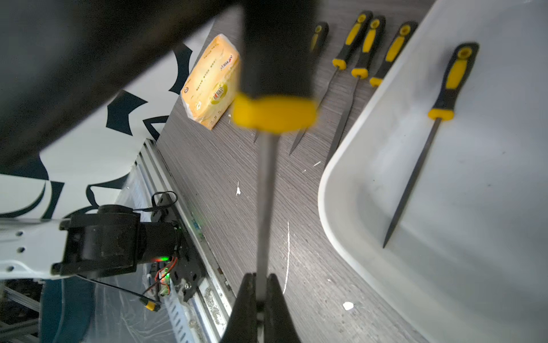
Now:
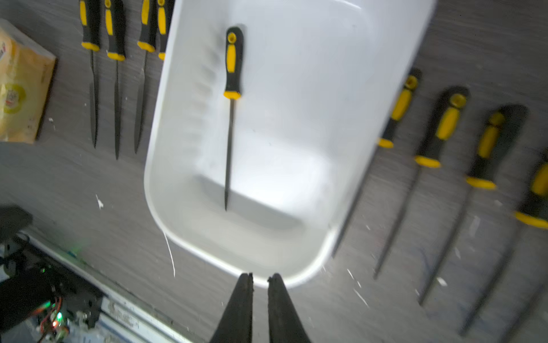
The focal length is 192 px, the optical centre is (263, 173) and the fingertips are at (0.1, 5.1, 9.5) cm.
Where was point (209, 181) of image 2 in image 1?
[370, 200]
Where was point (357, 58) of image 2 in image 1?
out of view
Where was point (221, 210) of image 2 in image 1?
[377, 244]
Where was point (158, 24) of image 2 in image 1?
[363, 44]
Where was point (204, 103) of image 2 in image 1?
[397, 120]
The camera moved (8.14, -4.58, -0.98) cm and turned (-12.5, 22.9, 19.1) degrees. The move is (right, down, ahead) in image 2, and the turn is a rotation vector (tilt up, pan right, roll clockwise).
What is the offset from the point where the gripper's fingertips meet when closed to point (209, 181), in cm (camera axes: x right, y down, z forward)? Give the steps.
Match in image 1: (370, 200)
Lens distortion: small
With the camera's turn undone = (370, 200) rotated by (12.5, -22.9, -19.1) degrees = (281, 137)
Disparity in x = 281 - 209 = 72 px
Pixels from centre = 281 - 263 = 18 px
Depth = (focal length * move right - pixels from centre * move ahead) / disparity = (192 * 8.14 - 18 * (-0.98)) / 72 = (1562.88 - (-17.64)) / 72 = 1580.52 / 72 = 22.0 cm
Right of the camera = (x - centre x) * depth / focal length = (209 - 263) * 22.0 / 192 = -6.2 cm
Down from the camera = (y - centre y) * depth / focal length = (181 - 173) * 22.0 / 192 = 0.9 cm
Offset = (right, down, depth) - fingertips = (-6.2, 0.9, 22.0) - (0.1, 5.1, 9.5) = (-6.3, -4.2, 12.5) cm
Between the fingers? no
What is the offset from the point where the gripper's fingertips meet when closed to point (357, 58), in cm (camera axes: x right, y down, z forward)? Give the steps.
Match in image 1: out of view, so can't triangulate
Depth by eye ~ 16.6 cm
Right of the camera ~ 8.1 cm
Down from the camera ~ -9.3 cm
Offset = (right, down, depth) - fingertips = (8.1, -9.3, 16.6) - (0.1, 5.1, 9.5) = (8.0, -14.4, 7.1) cm
Between the fingers? no
